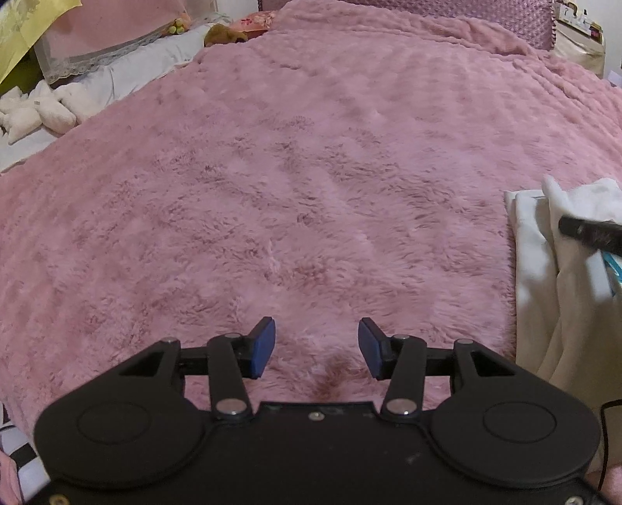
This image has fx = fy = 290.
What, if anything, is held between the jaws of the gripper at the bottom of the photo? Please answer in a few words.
Nothing; the jaws are empty.
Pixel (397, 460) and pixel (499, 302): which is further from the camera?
pixel (499, 302)
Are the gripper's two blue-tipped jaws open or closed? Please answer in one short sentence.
The two jaws are open, with a gap between them.
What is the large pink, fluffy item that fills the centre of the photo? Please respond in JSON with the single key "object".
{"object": "blanket"}
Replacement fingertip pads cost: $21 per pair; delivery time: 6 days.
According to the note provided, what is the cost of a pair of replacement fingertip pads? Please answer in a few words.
$21 per pair
